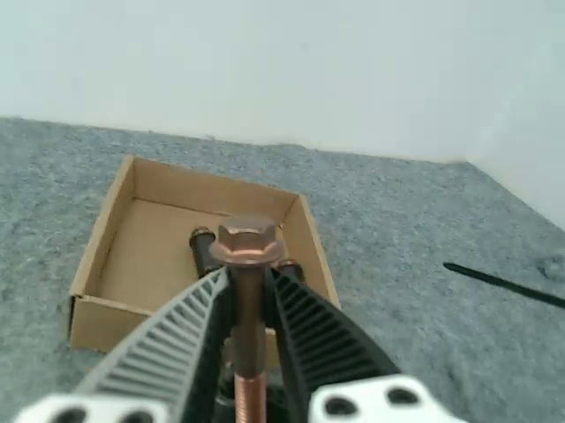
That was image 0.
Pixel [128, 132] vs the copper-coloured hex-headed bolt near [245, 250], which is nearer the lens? The copper-coloured hex-headed bolt near [245, 250] is nearer the lens.
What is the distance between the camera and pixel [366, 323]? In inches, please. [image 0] Maybe 11.9 inches.
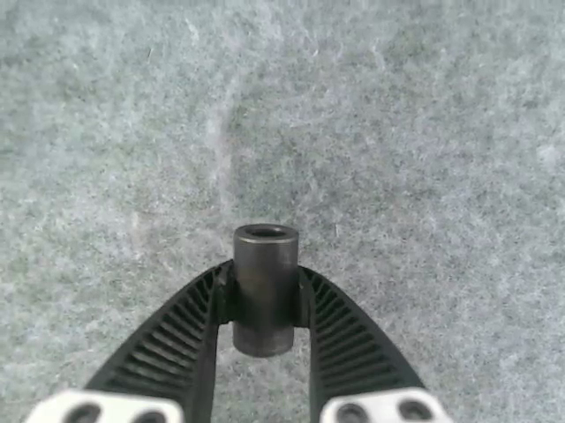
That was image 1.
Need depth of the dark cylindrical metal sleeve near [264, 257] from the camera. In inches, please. The camera is 4.6 inches from the dark cylindrical metal sleeve near [264, 257].
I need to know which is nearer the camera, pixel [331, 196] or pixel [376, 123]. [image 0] Pixel [331, 196] is nearer the lens.
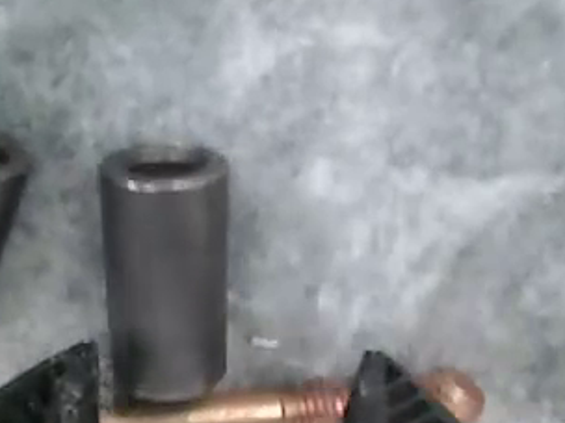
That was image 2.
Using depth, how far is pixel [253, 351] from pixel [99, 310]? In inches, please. approx 1.0 inches
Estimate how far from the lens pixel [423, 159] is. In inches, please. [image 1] Close to 6.2 inches.
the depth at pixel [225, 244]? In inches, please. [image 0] Looks like 4.4 inches.
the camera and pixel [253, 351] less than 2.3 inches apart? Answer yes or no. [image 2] no
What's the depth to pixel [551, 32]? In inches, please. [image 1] Estimated at 6.2 inches.
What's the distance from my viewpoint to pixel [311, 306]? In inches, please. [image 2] 5.3 inches.
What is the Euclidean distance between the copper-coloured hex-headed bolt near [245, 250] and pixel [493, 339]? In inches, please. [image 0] About 12.1 inches apart.
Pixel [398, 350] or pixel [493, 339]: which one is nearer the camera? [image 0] Pixel [398, 350].
